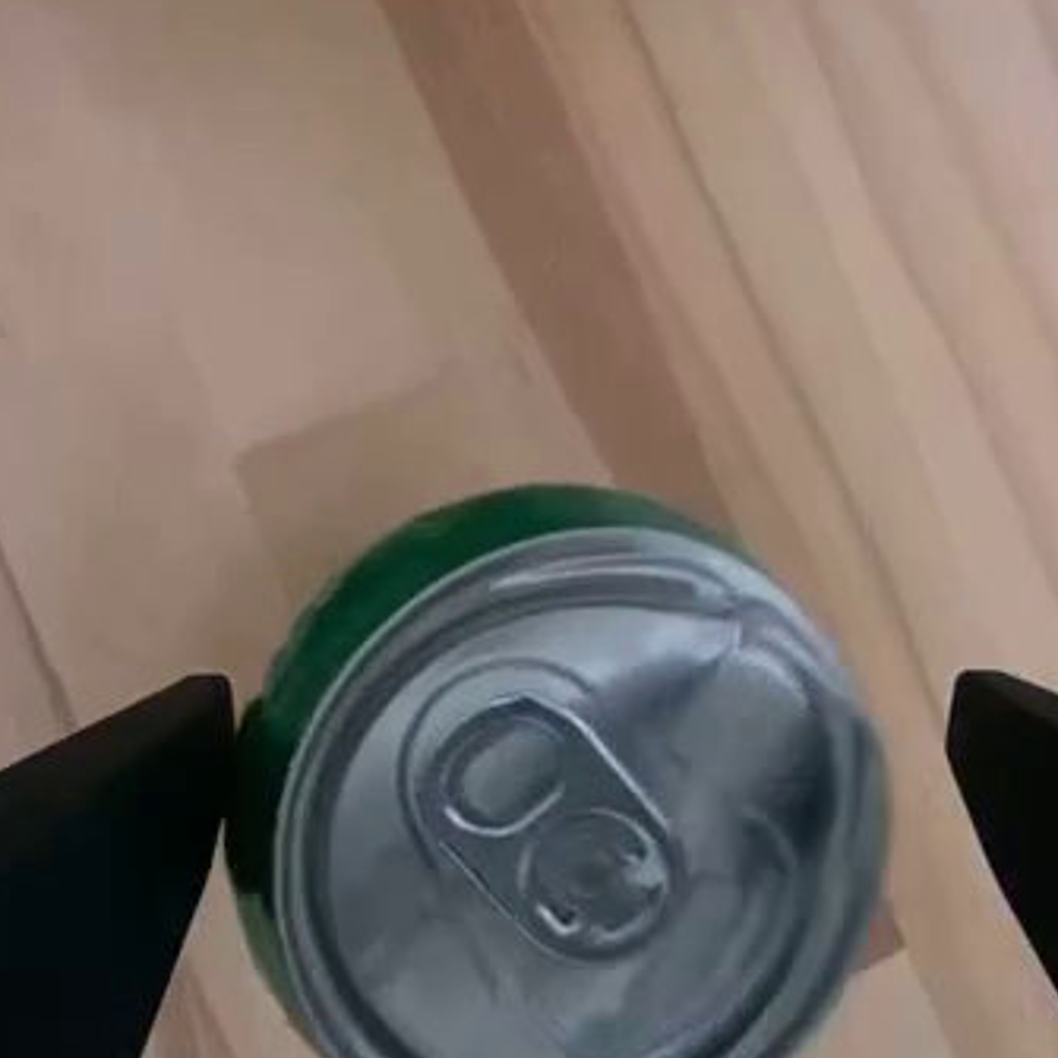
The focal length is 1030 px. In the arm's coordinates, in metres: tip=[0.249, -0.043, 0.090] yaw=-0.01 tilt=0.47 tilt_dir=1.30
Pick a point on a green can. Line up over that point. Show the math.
Green can: pixel (560, 816)
Going straight down, the gripper lands at: (606, 709)
Error right in the picture: about -0.009 m
Error up in the picture: about -0.008 m
Picture right, in the arm's axes = (cos(yaw), sin(yaw)) = (cos(-0.01), sin(-0.01)) = (1.000, -0.010)
Picture up, in the arm's axes = (-sin(yaw), cos(yaw)) = (0.010, 1.000)
Move = error right * picture right + error up * picture up = -0.009 * (1.000, -0.010) + (-0.008) * (0.010, 1.000) = (-0.009, -0.008) m
New position = tip + move = (0.249, -0.043) + (-0.009, -0.008) = (0.240, -0.051) m
Distance to move = sqrt((-0.009)^2 + (-0.008)^2) = 0.012 m
Lined up already (within 0.02 m)? 0.012 < 0.02, so yes
